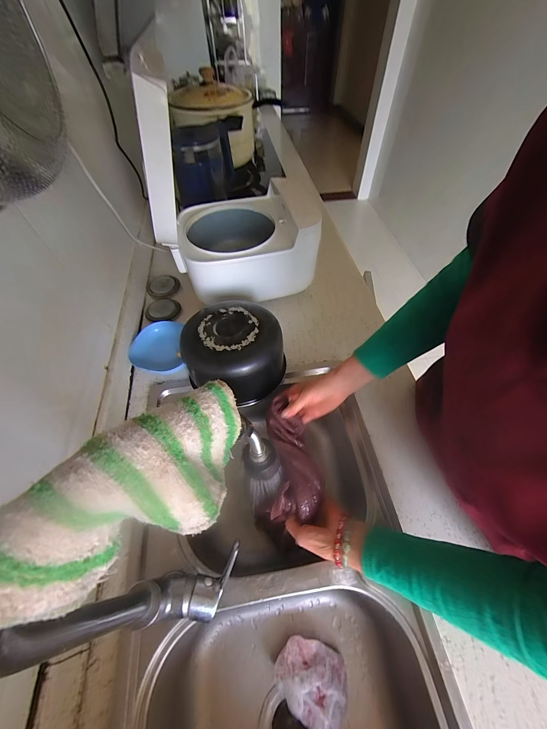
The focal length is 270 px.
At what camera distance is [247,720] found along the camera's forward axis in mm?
402

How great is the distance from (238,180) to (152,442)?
126.9 centimetres

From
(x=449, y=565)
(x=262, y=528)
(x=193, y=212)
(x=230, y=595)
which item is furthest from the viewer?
(x=193, y=212)

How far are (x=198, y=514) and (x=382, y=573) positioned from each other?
28.1cm

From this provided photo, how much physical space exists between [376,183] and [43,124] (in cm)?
273.8

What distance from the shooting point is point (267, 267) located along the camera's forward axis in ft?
1.888

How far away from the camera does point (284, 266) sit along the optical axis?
0.588m

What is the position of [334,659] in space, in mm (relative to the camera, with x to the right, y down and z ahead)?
(99, 473, 415)

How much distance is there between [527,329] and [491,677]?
0.426m

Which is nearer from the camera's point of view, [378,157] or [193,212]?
[193,212]

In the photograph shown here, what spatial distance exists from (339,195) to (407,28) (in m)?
0.977

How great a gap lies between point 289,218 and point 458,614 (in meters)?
0.701

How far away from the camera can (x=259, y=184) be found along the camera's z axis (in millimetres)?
1379

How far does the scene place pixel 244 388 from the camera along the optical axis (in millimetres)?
482

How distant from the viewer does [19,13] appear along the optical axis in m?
0.212

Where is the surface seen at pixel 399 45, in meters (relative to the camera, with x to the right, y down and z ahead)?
(0.738, -1.859, 1.613)

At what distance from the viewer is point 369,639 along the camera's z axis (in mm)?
447

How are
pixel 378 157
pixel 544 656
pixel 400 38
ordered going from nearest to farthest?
1. pixel 544 656
2. pixel 400 38
3. pixel 378 157

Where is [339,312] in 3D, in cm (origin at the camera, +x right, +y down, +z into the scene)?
(16.3, -12.8, 66.1)

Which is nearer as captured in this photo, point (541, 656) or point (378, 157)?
point (541, 656)

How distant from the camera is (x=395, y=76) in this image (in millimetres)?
1743

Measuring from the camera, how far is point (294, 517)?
1.306 feet

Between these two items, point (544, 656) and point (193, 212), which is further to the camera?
point (193, 212)
